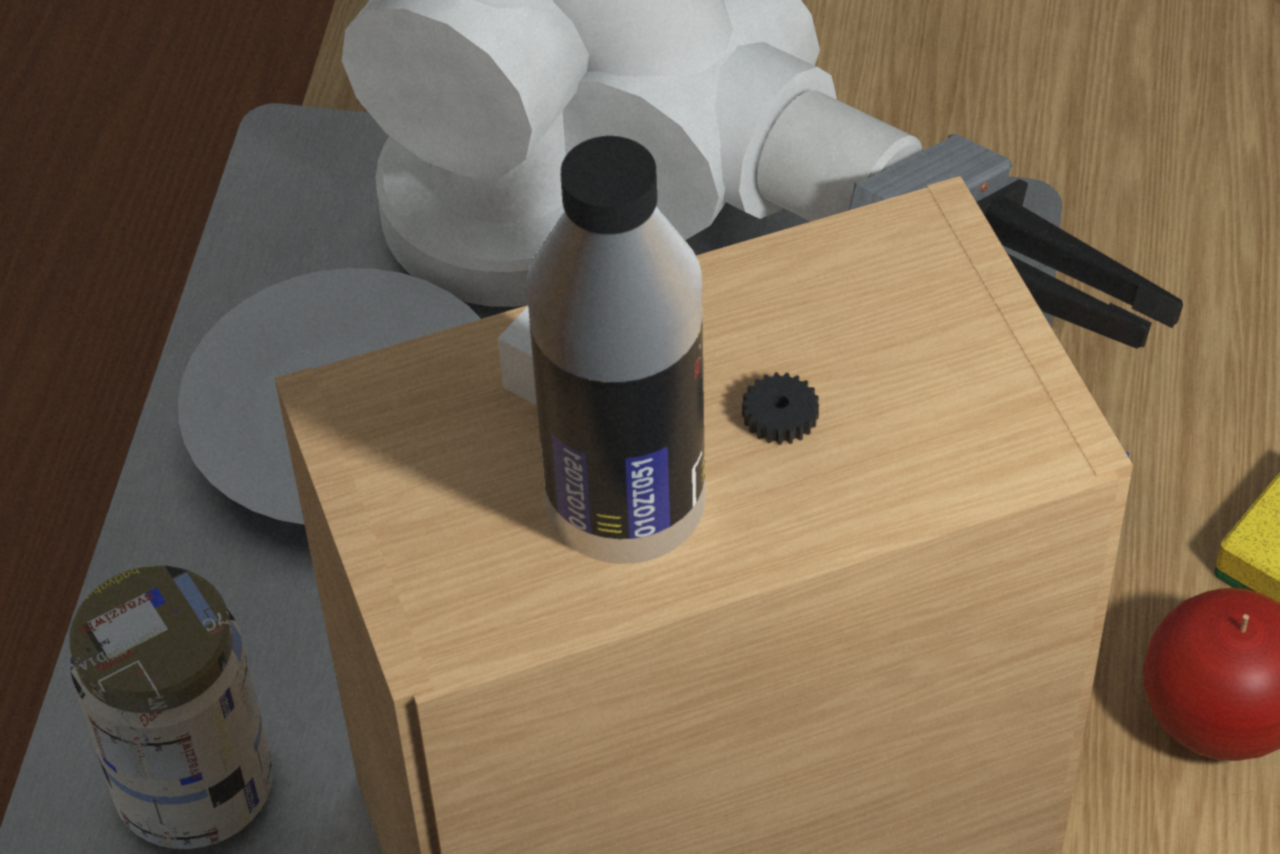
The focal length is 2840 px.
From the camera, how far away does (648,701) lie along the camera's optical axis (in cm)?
101.9

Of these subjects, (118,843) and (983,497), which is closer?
(983,497)

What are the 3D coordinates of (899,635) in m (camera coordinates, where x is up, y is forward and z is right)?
(-0.077, 1.046, 0.096)

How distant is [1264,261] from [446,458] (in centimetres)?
58.9

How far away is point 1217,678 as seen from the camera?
1.231m

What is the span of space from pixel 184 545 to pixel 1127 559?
1.479 feet

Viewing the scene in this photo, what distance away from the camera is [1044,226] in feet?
4.446

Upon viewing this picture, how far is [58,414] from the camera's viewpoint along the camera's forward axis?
2.521m

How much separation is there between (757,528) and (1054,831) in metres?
0.284

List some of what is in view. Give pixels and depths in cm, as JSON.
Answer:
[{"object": "jar", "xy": [170, 706], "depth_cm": 117.4}]

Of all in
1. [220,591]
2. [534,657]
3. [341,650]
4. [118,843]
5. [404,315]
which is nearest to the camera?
[534,657]

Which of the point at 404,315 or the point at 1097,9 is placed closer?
the point at 404,315

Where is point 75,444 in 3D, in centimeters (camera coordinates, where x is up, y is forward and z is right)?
(-1.5, 250.0, -49.7)

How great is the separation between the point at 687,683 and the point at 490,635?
0.262ft

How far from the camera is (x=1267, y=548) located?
4.325 ft

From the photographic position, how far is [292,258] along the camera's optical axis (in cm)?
147.7

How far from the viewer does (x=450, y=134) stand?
137.1cm

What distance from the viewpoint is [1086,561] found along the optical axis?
1053 mm
